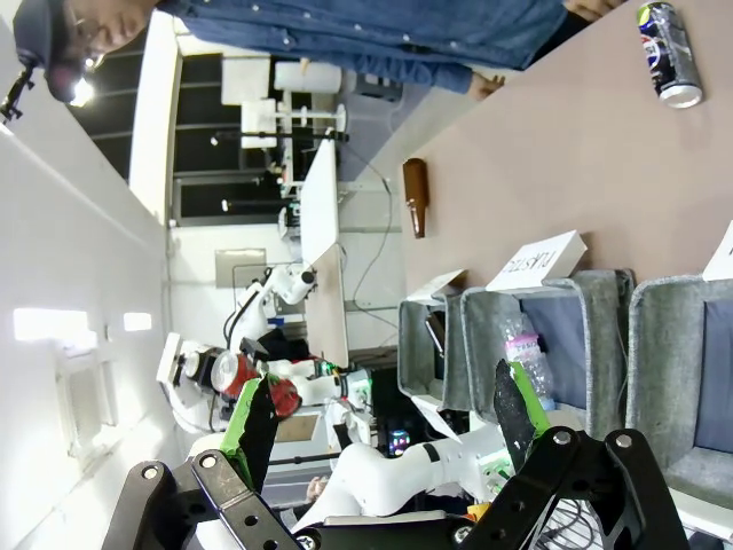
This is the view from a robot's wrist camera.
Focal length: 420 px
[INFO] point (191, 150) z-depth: 183 inches
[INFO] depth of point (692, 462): 12 inches
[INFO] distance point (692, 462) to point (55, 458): 110 inches
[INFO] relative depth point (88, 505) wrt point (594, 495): 78 inches
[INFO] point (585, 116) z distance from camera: 18 inches
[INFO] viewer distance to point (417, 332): 35 inches
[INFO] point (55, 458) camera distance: 73 inches
